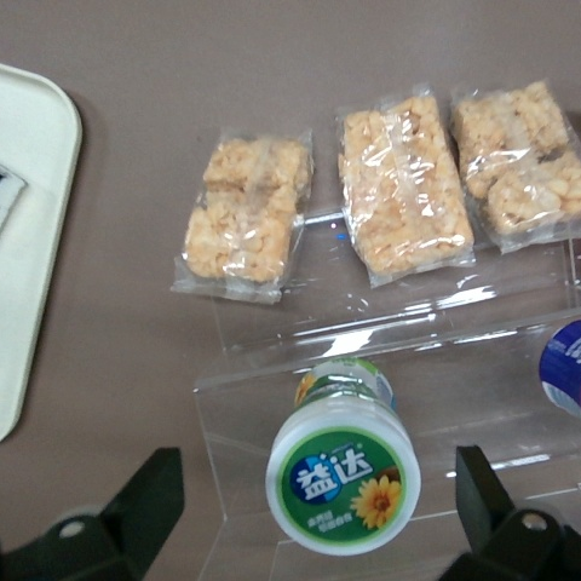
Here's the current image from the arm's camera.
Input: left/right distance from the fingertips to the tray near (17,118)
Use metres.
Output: left 0.219
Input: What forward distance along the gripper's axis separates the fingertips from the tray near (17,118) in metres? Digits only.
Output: 0.178
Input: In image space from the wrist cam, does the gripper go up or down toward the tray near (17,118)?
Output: up
